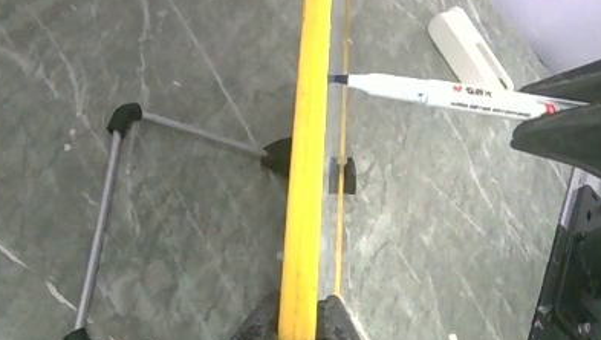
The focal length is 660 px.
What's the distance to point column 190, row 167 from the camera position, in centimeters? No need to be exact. 42 cm
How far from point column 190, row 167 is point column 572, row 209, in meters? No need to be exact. 0.44 m
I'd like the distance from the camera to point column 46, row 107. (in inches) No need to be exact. 15 in
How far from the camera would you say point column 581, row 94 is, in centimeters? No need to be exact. 25 cm
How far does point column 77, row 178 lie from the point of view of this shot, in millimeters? 370 mm
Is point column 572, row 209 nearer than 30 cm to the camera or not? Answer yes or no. No
